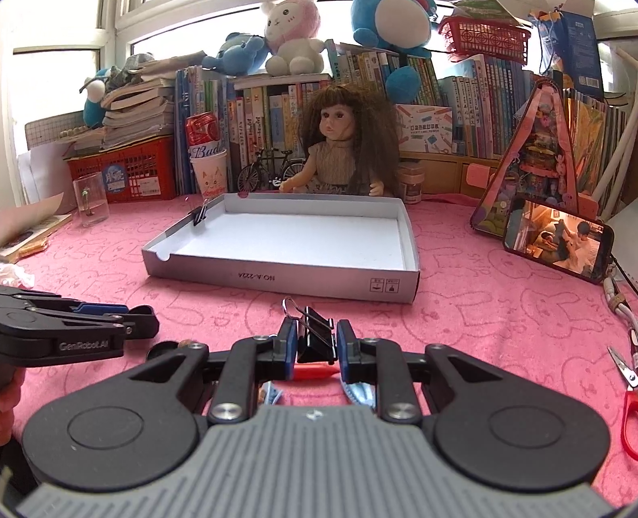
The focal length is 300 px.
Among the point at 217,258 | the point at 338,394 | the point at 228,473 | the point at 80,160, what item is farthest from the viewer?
the point at 80,160

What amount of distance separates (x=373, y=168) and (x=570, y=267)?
0.351m

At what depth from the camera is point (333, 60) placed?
1.751ft

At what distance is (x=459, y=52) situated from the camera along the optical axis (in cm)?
49.5

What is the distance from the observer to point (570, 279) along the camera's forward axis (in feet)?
0.956

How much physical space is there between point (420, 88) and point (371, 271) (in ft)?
1.524

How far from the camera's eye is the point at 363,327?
0.819 ft

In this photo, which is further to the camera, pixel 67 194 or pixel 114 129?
pixel 67 194

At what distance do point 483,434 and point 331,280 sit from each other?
0.233 meters

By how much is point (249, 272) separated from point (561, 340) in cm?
31.3

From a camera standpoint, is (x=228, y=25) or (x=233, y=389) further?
(x=228, y=25)

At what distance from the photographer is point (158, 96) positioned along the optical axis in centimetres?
52.2

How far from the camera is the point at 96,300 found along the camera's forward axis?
27.5 centimetres

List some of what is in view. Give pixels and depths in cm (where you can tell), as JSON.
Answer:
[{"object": "red scissors", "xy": [631, 410]}, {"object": "long-haired doll", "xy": [340, 145], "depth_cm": 49.6}, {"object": "lit phone", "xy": [557, 239], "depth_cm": 31.4}, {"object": "model bicycle", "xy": [267, 168], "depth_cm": 62.6}]

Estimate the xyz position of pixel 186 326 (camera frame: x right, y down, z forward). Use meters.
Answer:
(-0.119, 0.061, 0.248)

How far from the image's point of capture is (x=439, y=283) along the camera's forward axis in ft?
1.002

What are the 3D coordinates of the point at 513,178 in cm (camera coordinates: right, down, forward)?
(28.3, -11.5, 36.0)

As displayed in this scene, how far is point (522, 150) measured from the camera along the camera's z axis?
1.084 feet
